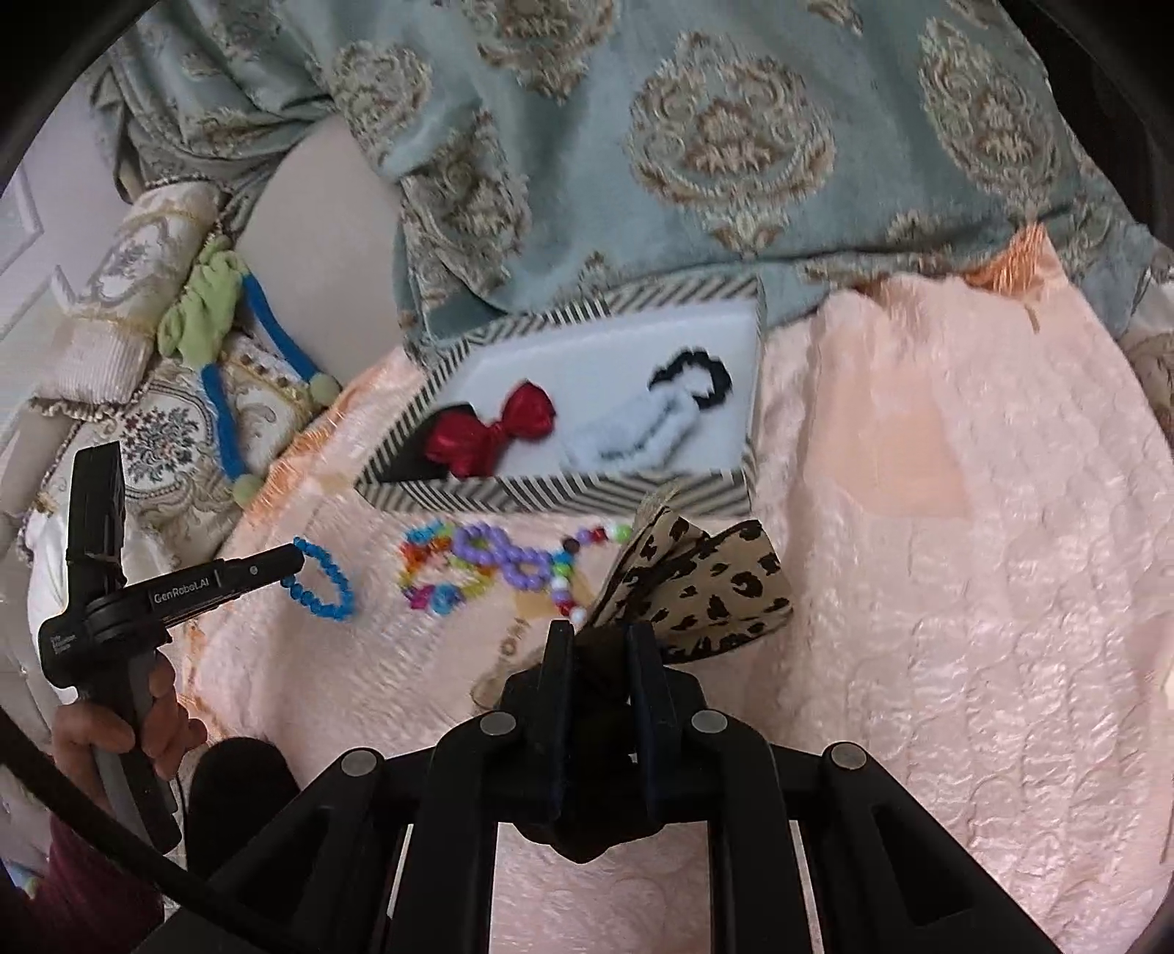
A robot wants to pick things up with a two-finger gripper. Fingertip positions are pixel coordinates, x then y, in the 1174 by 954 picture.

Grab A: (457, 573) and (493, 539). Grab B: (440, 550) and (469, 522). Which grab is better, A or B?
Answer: A

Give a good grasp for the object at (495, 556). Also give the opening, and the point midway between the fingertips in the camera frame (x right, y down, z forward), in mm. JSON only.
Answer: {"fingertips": [[456, 580], [497, 540]], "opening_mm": 36, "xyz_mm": [-73, 25, 282]}

